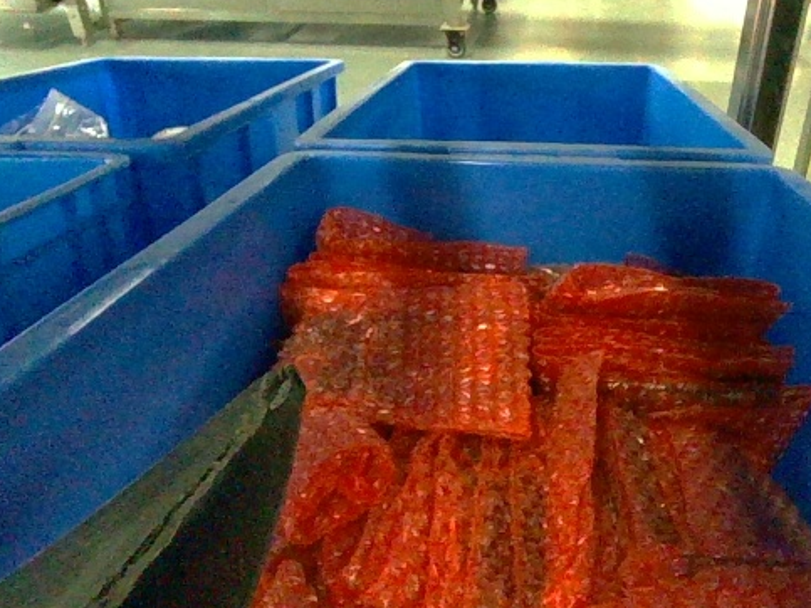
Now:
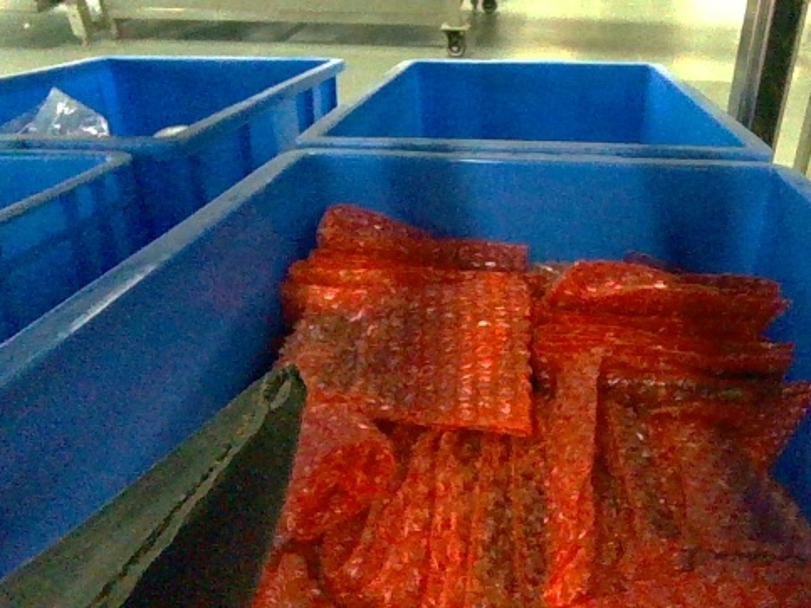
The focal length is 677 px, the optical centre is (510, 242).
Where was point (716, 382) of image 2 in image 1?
[716, 385]
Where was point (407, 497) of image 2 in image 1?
[405, 503]
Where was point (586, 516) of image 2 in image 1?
[586, 521]
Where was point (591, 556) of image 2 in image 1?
[591, 562]
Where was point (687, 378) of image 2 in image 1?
[687, 382]
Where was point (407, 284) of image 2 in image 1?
[406, 287]
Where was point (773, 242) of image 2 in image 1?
[773, 245]
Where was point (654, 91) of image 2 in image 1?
[653, 92]
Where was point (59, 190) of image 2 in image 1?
[58, 192]
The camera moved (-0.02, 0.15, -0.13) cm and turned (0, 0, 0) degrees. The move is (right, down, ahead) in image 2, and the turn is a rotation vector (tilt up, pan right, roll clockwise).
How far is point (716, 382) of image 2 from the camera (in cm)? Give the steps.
Match in image 1: (716, 385)
Lens distortion: small
Corrected for the turn = (716, 385) rotated by (0, 0, 0) degrees = (716, 385)
Parallax in y = 385 − 382 = 3 px, too small to triangulate
Depth ≈ 36.6 cm
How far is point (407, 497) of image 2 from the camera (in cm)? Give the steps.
Match in image 1: (405, 503)
Lens distortion: small
Corrected for the turn = (405, 503) rotated by (0, 0, 0) degrees = (405, 503)
Parallax in y = 503 − 497 = 6 px, too small to triangulate
Depth ≈ 26.7 cm
